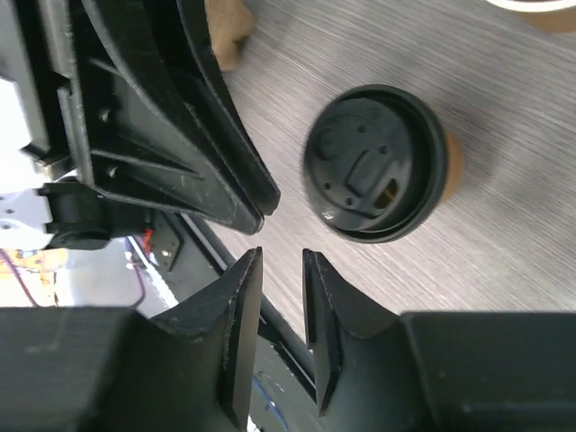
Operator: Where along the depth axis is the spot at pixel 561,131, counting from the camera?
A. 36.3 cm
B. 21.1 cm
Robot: B.
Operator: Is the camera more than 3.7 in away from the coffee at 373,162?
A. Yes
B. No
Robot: A.
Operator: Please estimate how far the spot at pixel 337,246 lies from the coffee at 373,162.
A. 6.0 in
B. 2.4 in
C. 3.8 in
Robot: A.
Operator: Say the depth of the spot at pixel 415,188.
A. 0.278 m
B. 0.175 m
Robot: B.
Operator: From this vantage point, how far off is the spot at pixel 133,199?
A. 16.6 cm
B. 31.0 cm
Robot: A.
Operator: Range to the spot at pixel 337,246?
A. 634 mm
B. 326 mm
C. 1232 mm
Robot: B.
